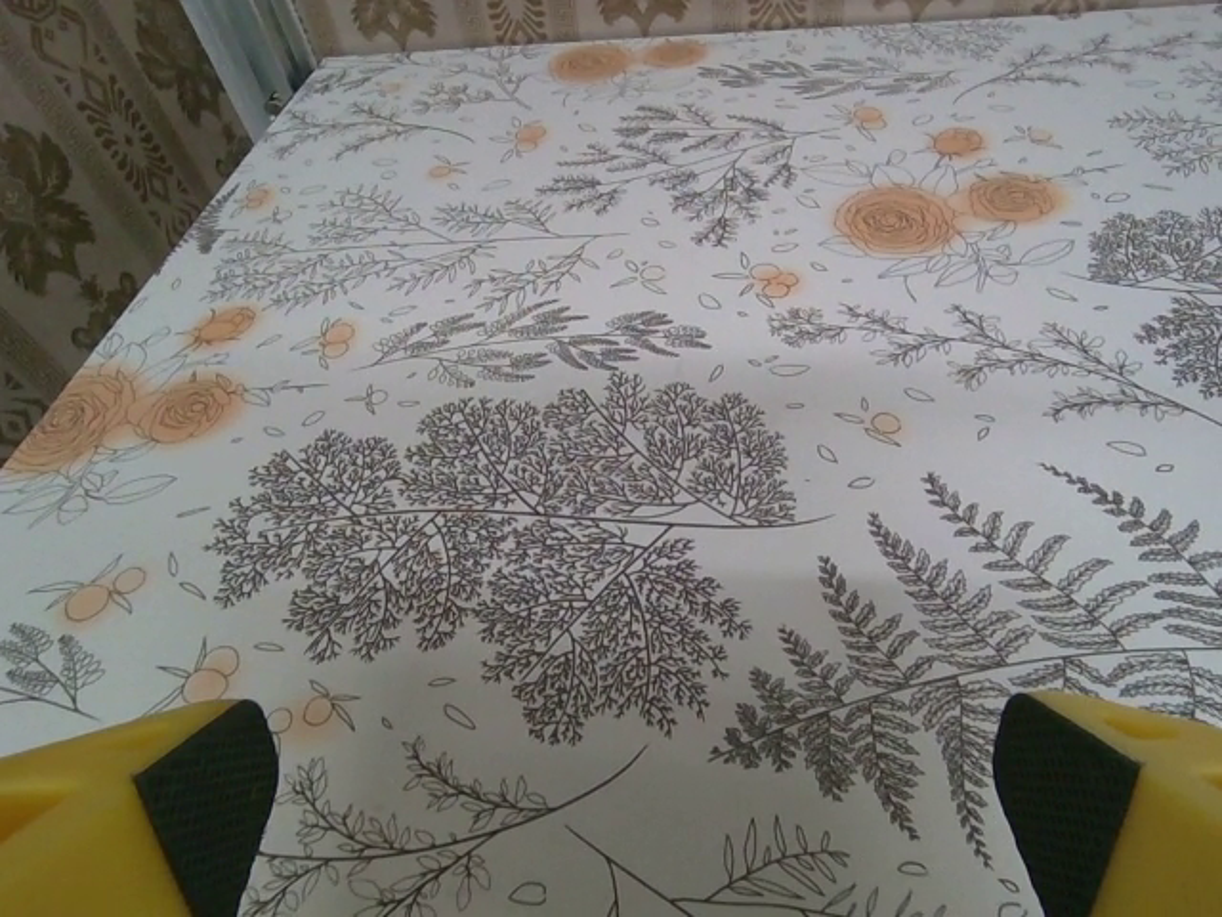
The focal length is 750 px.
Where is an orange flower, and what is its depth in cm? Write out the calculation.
Location: (888, 220)
Opposite edges: (835, 221), (951, 221)
Size in the image = 951 - 835 = 116 px
Real size ≈ 3.9 cm
Distance from the camera = focal length · real size / size in the image = 750 · 3.9 / 116 = 25.2 cm
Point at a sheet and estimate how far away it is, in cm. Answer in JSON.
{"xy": [634, 434], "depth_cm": 20.9}
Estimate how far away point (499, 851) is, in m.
0.146
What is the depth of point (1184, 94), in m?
0.284
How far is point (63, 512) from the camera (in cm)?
21.5
